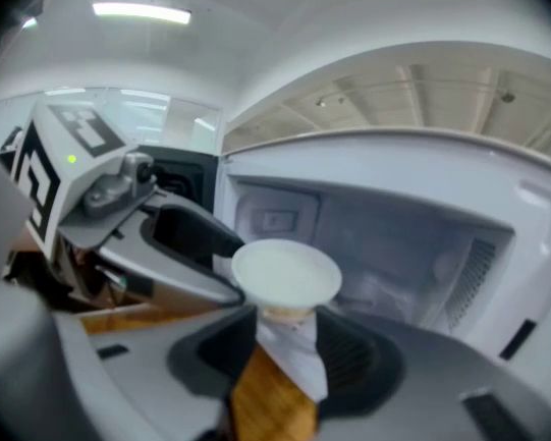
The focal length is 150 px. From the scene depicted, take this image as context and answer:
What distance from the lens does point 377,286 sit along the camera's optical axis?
0.895 ft

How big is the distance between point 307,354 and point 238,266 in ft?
0.425

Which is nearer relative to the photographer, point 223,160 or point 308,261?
point 308,261

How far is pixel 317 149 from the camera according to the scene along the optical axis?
0.101m

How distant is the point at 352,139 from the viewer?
8.0 cm

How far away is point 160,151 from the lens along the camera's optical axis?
0.558ft

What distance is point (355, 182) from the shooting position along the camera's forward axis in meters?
0.081

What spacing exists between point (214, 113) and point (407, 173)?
3501mm

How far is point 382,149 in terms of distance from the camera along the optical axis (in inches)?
2.67

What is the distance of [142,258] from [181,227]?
0.077m

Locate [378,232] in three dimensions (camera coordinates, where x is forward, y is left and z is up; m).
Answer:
(0.299, -0.228, -0.024)

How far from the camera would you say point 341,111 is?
3132 millimetres

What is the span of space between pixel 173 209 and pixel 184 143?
3.302 m

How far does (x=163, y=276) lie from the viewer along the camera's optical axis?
0.223ft

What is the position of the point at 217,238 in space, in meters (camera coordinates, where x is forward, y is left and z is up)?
(0.155, 0.061, -0.019)

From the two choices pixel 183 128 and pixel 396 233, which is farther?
pixel 183 128

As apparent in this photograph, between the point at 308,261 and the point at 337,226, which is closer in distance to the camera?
the point at 308,261
